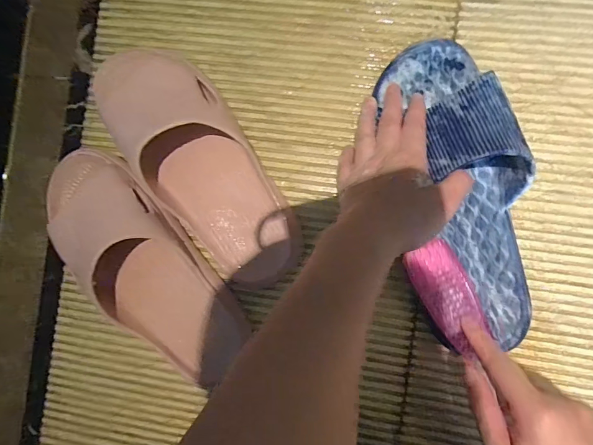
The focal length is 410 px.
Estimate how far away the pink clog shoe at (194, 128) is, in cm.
36.9
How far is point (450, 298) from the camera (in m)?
0.323
